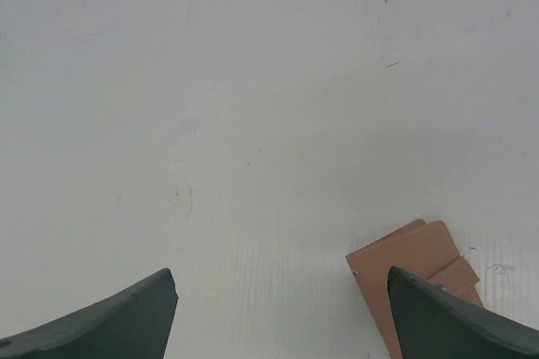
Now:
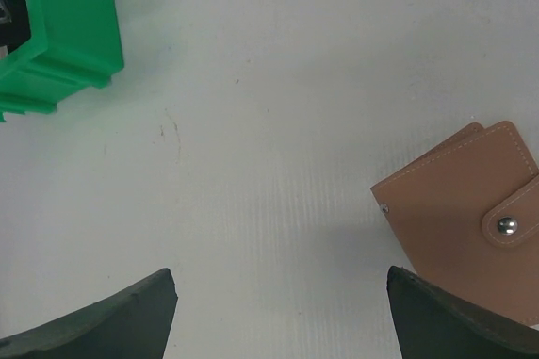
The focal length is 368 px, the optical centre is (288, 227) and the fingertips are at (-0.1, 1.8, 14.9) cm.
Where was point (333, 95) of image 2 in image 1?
[322, 185]
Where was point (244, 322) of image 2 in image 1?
out of view
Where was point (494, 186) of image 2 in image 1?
[431, 263]
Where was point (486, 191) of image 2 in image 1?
[426, 266]
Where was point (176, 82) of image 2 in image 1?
[197, 156]
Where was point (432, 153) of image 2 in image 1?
[390, 236]
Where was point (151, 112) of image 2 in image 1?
[170, 176]
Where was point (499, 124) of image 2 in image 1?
[436, 222]
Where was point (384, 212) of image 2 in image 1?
[355, 275]
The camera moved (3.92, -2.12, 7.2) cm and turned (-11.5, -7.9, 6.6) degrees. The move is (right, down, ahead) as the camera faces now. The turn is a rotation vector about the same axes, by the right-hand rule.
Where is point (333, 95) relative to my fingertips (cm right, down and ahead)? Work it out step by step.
In image 1: (322, 185)
Lens distortion: small
Without the rotation = (322, 185) rotated by (11.5, 7.9, -6.6) degrees = (367, 99)
Disparity in x = 367 - 333 = 34 px
Pixels from centre = 367 - 288 = 79 px
Depth = (focal length · move right - pixels from centre · move ahead) / disparity = (368 · 3.92 - 79 · 7.2) / 34 = (1442.56 - 568.8) / 34 = 873.76 / 34 = 25.7 cm
Right of the camera = (x - centre x) · depth / focal length = (333 - 288) · 25.7 / 368 = 3.1 cm
Down from the camera = (y - centre y) · depth / focal length = (95 - 227) · 25.7 / 368 = -9.2 cm
From the fingertips = (right, down, depth) - fingertips = (3.1, -9.2, 25.7) - (-0.1, 1.8, 14.9) = (3.2, -11.0, 10.8) cm
Would the fingertips close on that exact spot? no
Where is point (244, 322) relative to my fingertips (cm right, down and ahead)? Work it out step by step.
In image 1: out of view, so can't triangulate
Depth by eye ≈ 30.8 cm
Right of the camera = (x - centre x) · depth / focal length = (244 - 288) · 30.8 / 368 = -3.7 cm
Down from the camera = (y - centre y) · depth / focal length = (322 - 227) · 30.8 / 368 = 8.0 cm
From the fingertips = (right, down, depth) - fingertips = (-3.7, 8.0, 30.8) - (-0.1, 1.8, 14.9) = (-3.6, 6.2, 15.9) cm
Would the fingertips close on that exact spot? no
